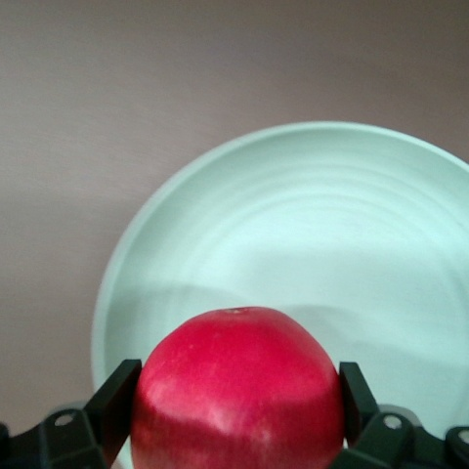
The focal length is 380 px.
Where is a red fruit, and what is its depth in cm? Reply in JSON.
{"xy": [238, 391], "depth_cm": 11.7}
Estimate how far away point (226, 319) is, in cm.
13.9
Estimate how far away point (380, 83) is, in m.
0.202
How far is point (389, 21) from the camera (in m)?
0.201
